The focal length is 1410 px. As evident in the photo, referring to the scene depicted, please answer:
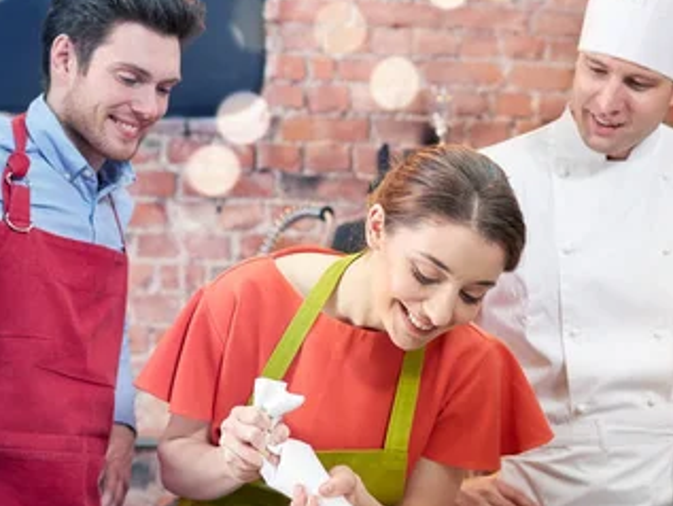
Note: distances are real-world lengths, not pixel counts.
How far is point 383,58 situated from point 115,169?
1904mm

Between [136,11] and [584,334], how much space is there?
911 millimetres

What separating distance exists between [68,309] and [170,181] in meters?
1.93

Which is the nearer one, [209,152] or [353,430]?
[353,430]

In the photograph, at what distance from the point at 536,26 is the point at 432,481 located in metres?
2.46

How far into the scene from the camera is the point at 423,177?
188 cm

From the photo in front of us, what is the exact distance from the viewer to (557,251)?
2.43 m

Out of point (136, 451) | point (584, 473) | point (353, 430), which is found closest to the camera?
point (353, 430)

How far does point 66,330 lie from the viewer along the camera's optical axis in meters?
2.08

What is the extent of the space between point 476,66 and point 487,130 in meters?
0.19

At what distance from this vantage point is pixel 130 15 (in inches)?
86.4

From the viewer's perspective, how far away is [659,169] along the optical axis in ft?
8.15

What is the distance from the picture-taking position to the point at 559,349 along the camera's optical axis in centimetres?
238

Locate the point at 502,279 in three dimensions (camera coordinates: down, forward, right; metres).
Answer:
(0.05, 2.42, 0.29)

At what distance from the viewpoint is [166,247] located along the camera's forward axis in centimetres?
397

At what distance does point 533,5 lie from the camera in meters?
4.18

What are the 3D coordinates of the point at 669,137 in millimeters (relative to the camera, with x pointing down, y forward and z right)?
(-210, 2526, 605)

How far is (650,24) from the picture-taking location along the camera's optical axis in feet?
7.98

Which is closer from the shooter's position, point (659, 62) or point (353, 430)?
point (353, 430)

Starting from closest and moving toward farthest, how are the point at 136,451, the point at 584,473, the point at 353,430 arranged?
the point at 353,430 < the point at 584,473 < the point at 136,451

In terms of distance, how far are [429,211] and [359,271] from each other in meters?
0.21

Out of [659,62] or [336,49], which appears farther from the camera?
[336,49]

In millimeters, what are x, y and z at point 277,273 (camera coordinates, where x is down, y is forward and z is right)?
(29, 2057, -86)
